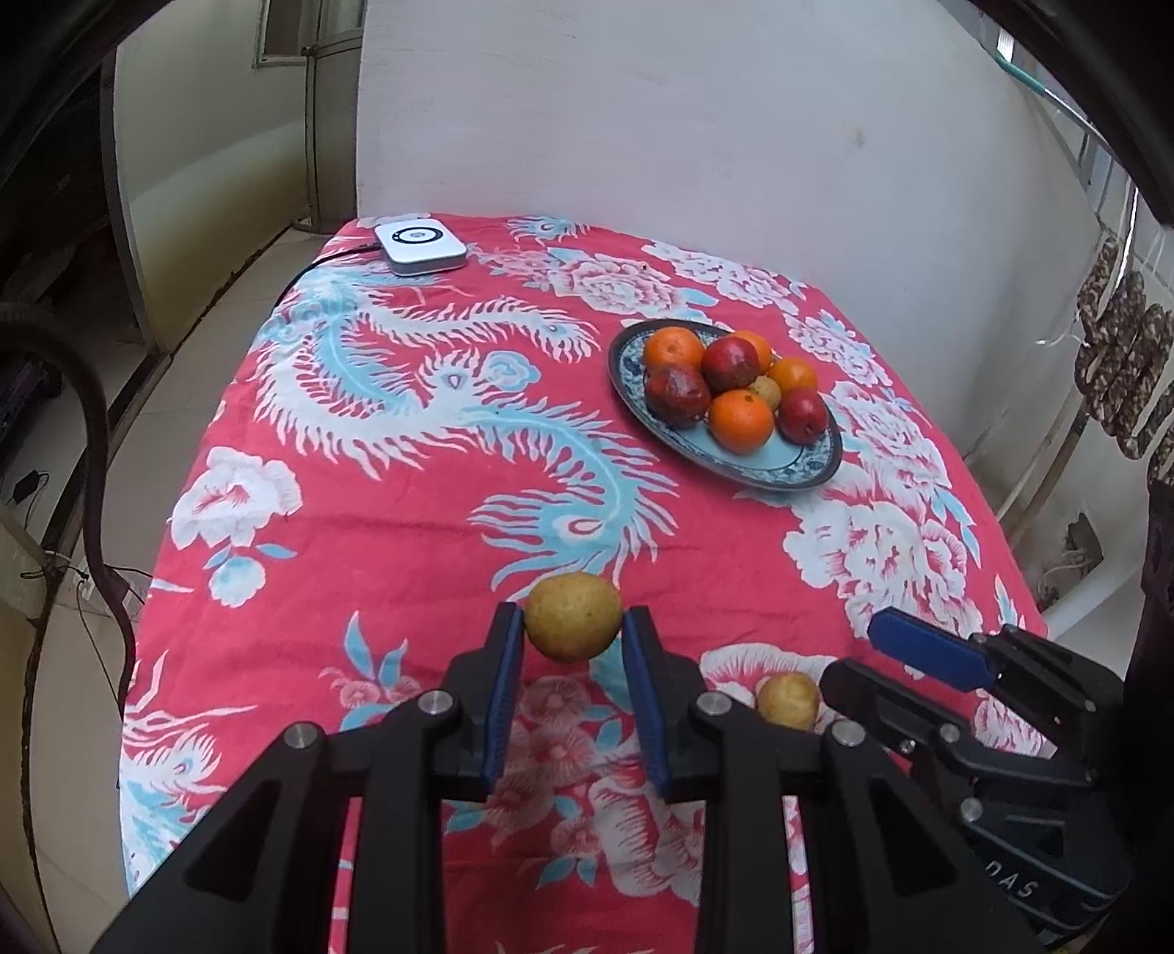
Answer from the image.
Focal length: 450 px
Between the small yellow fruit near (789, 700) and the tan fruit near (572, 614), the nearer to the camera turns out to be the tan fruit.
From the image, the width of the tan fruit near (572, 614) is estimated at 2.6 cm.
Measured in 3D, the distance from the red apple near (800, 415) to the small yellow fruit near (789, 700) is 15.5 cm.
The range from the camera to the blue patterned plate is 22.2 cm.
